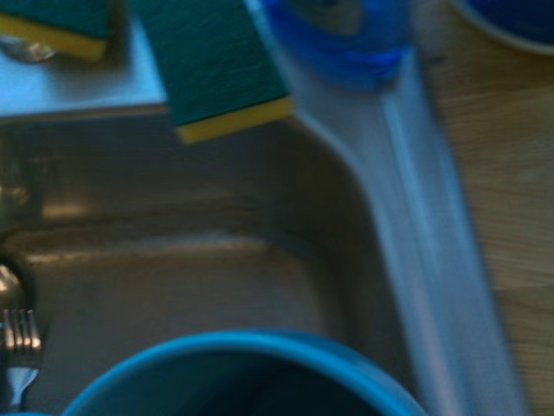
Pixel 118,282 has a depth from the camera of 44.1 centimeters.
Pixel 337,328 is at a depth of 41.4 centimeters.
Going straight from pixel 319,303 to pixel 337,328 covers 2.5 centimeters.
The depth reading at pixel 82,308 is 43.7 centimeters.
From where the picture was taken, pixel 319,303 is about 42.4 centimeters away.
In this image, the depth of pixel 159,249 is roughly 44.7 centimeters.
